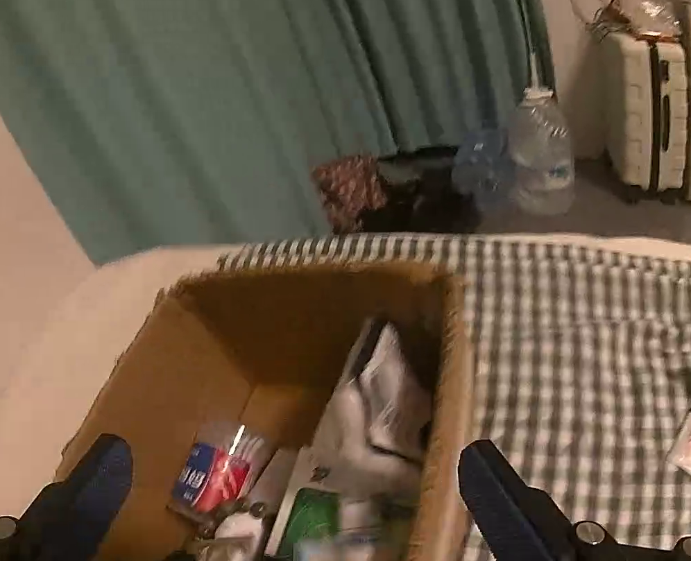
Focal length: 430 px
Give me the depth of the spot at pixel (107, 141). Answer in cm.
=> 76.2 centimetres
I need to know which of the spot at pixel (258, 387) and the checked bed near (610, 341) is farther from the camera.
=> the spot at pixel (258, 387)
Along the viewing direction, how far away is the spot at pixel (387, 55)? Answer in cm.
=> 178.1 centimetres
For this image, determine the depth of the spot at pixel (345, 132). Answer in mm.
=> 1836 millimetres
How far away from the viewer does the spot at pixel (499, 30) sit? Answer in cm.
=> 154.6 centimetres
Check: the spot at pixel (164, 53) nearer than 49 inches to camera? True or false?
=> true
